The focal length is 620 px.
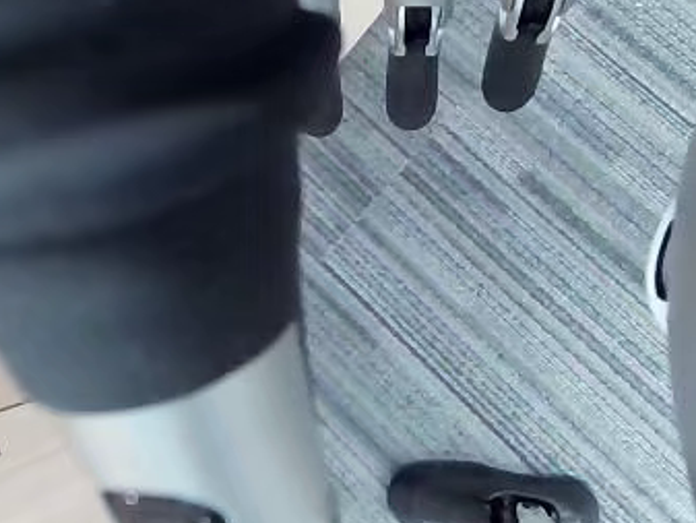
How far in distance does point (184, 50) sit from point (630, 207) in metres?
0.570

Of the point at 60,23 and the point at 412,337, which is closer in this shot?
the point at 60,23

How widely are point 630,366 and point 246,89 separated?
22.74 inches

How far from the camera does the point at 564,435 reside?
1.865 ft

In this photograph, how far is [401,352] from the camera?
601 mm

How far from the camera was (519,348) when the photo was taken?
57.5 cm

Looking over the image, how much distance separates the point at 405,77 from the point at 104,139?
15.7cm

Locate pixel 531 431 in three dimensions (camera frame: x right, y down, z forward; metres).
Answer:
(0.168, 0.155, 0.575)

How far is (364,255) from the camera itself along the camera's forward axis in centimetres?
60.8

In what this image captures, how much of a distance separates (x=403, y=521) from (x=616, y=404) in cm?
22.2

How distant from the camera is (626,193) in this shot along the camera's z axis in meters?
0.551

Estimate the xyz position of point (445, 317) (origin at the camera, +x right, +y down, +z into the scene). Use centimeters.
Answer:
(9.2, 5.2, 59.1)

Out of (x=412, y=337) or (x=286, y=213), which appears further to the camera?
(x=412, y=337)

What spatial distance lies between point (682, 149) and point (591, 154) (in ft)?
0.240

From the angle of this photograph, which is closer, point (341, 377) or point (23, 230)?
point (23, 230)

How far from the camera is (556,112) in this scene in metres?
0.564

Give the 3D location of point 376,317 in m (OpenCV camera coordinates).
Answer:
(0.028, 0.054, 0.606)

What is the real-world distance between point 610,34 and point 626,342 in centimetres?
27.2

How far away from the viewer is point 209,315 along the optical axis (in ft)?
0.163

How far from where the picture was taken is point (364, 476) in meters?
0.612

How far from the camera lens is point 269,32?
0.049 meters
